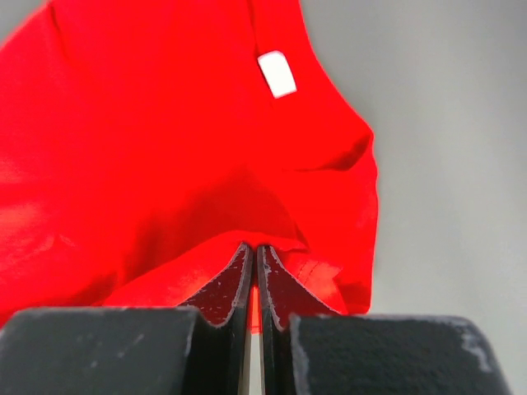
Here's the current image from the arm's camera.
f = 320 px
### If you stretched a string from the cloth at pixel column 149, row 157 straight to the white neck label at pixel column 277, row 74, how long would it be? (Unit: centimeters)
roughly 10.5 centimeters

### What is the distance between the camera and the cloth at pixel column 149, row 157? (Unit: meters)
roughly 0.228 meters

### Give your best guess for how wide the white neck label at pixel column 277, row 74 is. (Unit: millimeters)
roughly 17 millimeters

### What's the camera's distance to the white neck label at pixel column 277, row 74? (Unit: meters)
roughly 0.206 meters

